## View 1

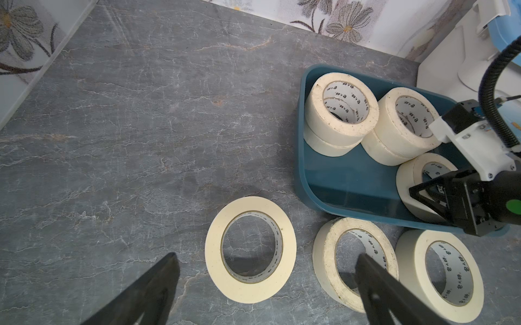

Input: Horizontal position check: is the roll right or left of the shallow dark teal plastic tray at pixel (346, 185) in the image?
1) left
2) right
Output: 1)
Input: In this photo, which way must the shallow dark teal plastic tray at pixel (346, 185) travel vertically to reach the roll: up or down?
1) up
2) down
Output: 2)
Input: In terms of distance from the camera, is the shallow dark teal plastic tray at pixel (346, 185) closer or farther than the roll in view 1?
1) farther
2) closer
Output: 1)
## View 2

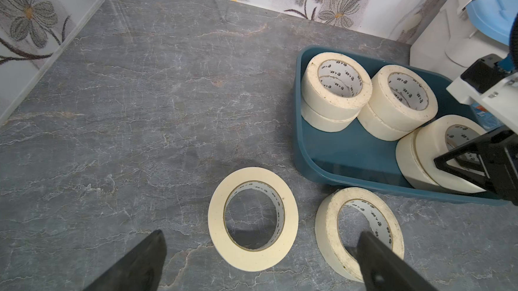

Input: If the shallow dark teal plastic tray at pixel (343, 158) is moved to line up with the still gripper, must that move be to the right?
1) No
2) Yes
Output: 1)
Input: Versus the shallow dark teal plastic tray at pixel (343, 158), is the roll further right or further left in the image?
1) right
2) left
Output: 2)
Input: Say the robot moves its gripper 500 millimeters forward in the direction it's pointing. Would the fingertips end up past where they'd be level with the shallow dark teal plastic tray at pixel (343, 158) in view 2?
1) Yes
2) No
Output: 1)
